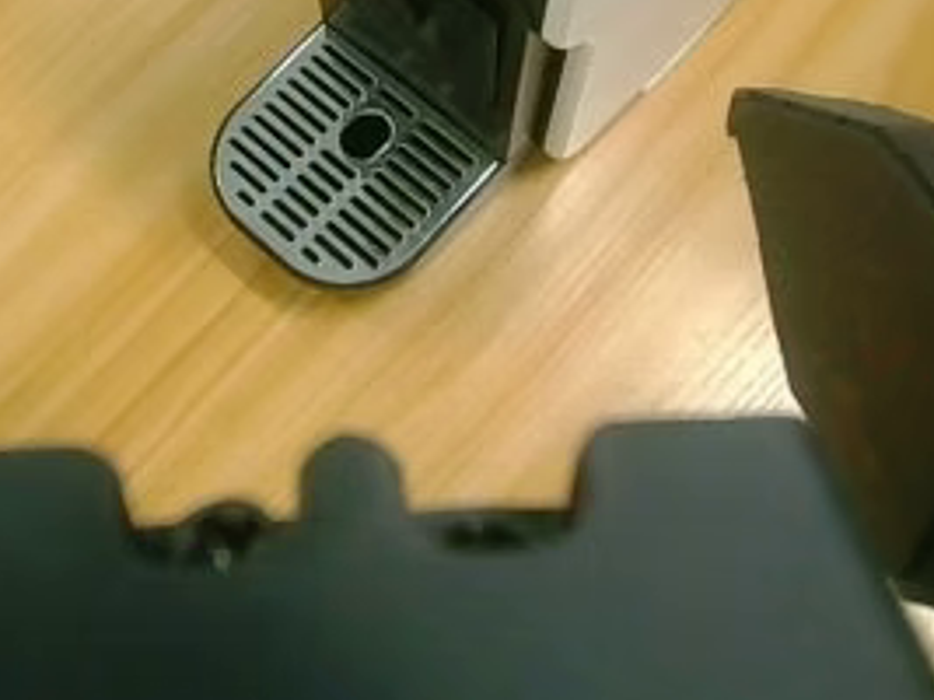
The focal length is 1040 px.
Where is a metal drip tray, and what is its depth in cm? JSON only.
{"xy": [341, 166], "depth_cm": 35.3}
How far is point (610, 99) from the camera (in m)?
0.348
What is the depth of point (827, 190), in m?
0.105
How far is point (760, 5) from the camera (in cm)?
38.7
